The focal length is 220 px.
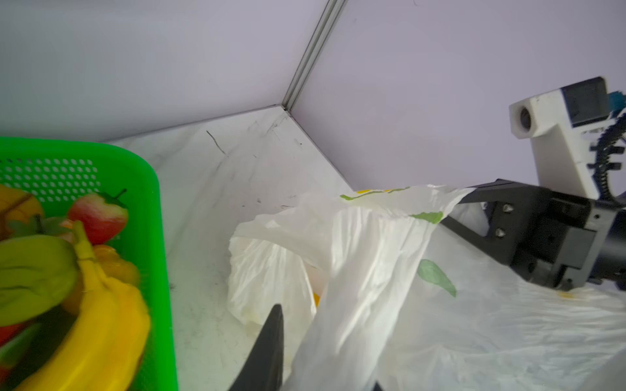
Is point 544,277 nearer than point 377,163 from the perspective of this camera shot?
Yes

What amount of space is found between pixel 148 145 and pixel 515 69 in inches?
28.17

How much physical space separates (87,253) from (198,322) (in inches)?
6.78

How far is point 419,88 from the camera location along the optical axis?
52.1 centimetres

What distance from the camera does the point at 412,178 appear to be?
613mm

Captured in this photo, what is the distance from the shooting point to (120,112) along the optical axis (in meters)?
0.38

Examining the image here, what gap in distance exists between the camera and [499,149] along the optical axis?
1.569 feet

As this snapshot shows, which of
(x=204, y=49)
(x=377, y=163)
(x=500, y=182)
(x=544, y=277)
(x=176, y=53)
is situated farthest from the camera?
(x=377, y=163)

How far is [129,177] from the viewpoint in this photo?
296 millimetres

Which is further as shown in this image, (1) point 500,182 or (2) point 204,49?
(2) point 204,49

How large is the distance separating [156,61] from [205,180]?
202 millimetres

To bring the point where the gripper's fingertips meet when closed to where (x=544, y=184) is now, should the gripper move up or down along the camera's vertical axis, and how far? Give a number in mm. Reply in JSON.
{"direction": "up", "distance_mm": 57}

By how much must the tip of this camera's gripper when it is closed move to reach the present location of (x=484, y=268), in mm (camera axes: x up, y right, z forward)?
(-14, 162, 105)

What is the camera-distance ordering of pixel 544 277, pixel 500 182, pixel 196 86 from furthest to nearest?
pixel 196 86, pixel 500 182, pixel 544 277

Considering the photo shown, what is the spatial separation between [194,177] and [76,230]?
0.756ft

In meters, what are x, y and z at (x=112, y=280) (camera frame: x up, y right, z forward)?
(-0.083, -0.197, 0.222)

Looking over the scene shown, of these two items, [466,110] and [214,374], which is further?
[466,110]

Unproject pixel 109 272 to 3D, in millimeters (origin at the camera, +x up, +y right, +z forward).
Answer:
(-86, -229, 254)

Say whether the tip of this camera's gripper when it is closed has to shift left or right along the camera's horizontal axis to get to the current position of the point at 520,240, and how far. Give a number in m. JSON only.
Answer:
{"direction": "right", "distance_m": 0.179}

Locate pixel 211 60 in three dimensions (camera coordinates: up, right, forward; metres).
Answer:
(0.246, -0.191, 0.440)

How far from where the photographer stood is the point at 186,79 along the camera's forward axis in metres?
0.43

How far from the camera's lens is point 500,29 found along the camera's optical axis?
0.41m

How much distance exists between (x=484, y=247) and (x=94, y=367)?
34.8 cm

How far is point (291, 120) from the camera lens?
68.8cm

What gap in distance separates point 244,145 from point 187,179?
16.3 cm

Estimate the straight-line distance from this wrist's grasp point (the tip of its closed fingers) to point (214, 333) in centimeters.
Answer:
30.1

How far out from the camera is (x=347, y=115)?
654 millimetres
